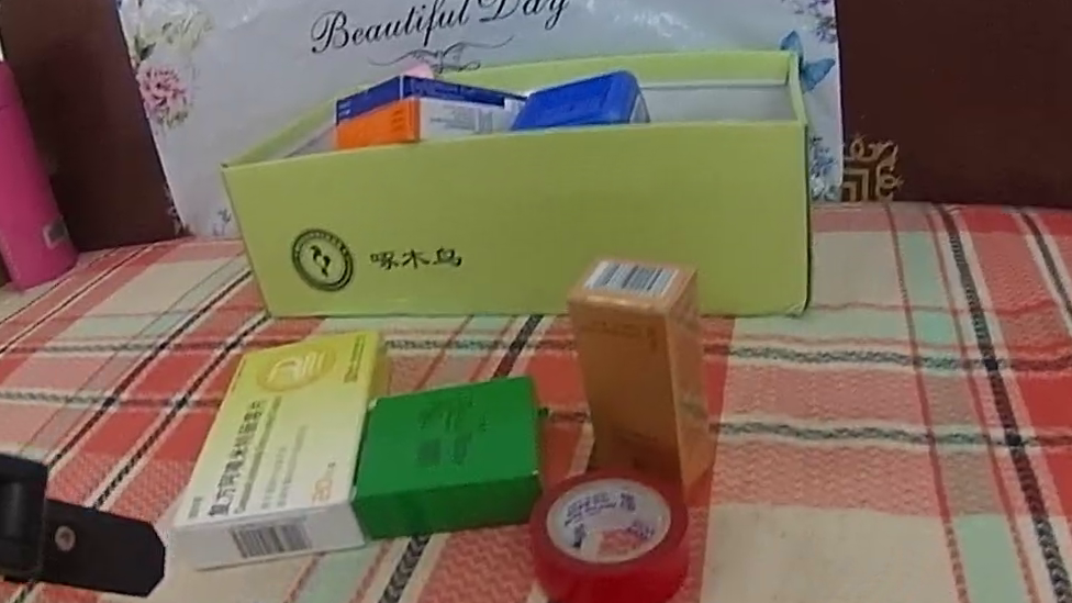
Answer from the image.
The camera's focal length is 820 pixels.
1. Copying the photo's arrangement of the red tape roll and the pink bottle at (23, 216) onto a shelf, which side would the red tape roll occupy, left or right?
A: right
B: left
A
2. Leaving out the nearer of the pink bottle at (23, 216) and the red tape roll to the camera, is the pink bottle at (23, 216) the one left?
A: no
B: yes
B
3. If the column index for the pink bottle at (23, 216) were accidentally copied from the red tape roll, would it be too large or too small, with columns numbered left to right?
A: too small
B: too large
B
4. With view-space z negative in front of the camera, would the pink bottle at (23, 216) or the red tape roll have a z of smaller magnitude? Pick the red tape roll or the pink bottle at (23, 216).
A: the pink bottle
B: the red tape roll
B
